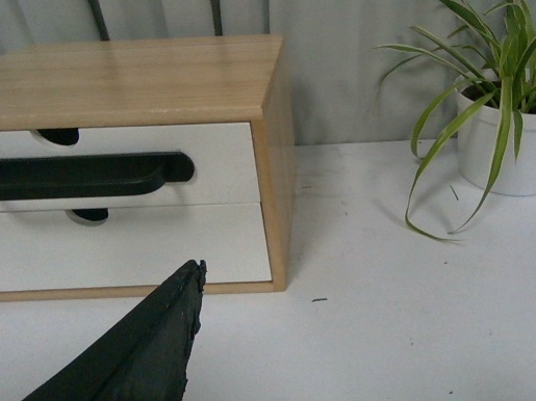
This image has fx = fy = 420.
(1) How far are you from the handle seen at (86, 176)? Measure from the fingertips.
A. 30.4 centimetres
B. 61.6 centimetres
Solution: A
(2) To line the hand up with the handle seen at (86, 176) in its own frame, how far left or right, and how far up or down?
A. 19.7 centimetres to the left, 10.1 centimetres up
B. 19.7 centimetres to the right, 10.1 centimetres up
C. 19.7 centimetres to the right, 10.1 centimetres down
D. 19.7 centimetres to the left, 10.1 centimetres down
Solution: D
